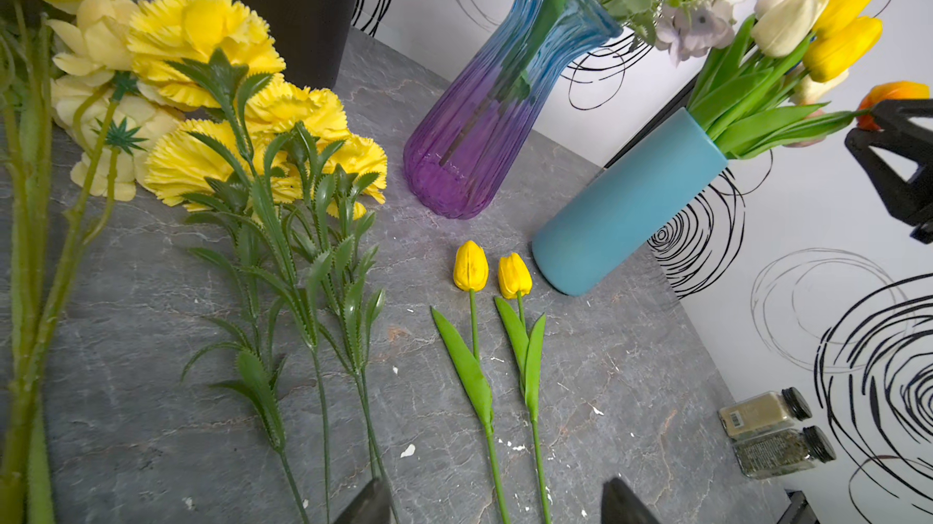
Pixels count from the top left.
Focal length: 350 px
Question: whats the distance to the blue vase at column 634, row 197 from the gripper fingers
Reply in plain English.
Answer: The distance from the fingertips to the blue vase at column 634, row 197 is 334 mm.

Question: whats the distance to the green stem at column 495, row 471 from the gripper fingers
Reply in plain English.
Answer: The distance from the fingertips to the green stem at column 495, row 471 is 182 mm.

Question: whats the distance to the tulip at column 833, row 53 from the gripper fingers
Reply in plain English.
Answer: The distance from the fingertips to the tulip at column 833, row 53 is 387 mm.

Question: whats the distance to the purple vase at column 464, row 145 from the gripper fingers
Reply in plain English.
Answer: The distance from the fingertips to the purple vase at column 464, row 145 is 298 mm.

